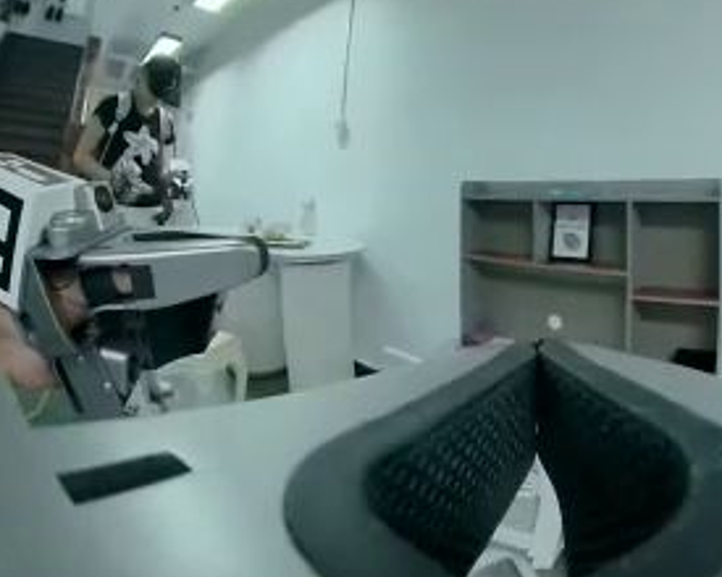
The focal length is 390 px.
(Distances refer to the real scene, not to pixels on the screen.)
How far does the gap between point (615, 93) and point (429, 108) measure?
0.866 metres

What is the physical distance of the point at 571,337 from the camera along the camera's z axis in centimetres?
127.5

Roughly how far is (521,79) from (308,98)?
1.605 meters

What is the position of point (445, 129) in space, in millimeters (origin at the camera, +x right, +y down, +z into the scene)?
(322, -654, 1574)

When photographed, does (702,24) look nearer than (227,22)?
Yes

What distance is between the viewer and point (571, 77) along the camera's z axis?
1068 mm

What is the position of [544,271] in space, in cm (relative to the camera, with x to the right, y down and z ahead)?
(61.7, -3.4, 130.2)

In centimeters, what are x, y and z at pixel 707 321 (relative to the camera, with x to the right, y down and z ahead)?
(94.6, 17.1, 88.5)

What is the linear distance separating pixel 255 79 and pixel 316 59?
995 millimetres

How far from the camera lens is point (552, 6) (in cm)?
105.8

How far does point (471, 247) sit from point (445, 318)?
15.81 inches

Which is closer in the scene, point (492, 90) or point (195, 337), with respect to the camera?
point (195, 337)

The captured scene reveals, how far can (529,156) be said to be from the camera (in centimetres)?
126.7

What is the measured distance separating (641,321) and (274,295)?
1.468 meters

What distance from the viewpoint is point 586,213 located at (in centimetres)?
111.4

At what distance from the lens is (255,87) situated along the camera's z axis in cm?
315.3

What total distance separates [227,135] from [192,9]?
4.067ft

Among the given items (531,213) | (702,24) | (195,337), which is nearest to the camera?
(195,337)

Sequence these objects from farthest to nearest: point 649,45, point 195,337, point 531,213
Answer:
point 531,213 → point 649,45 → point 195,337

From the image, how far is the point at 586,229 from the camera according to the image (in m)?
1.118

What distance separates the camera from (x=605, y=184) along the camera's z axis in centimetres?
103.7

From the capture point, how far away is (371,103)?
1953mm
